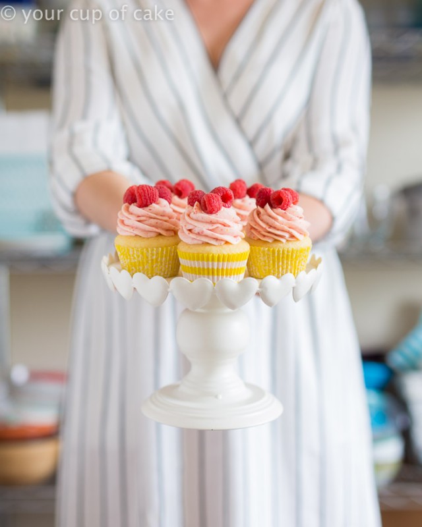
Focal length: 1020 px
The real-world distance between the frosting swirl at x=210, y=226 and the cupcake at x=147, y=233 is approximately 73mm.
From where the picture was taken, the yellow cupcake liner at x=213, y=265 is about 974mm away.
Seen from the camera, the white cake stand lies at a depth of 995mm.
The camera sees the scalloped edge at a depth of 944mm.
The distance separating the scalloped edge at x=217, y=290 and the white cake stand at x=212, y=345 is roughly 75mm.
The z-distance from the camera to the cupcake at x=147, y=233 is 1005mm.
